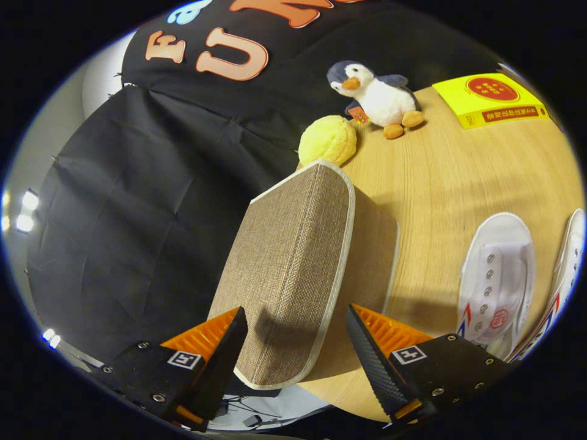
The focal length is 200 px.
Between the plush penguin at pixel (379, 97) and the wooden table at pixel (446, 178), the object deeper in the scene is the plush penguin.
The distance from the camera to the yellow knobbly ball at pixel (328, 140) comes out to 45.3 centimetres.
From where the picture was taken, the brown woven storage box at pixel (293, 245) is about 16.5 centimetres away.
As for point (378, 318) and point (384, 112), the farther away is point (384, 112).
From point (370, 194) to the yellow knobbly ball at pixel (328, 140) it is 19.8 centimetres.
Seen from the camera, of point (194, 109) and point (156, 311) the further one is point (194, 109).
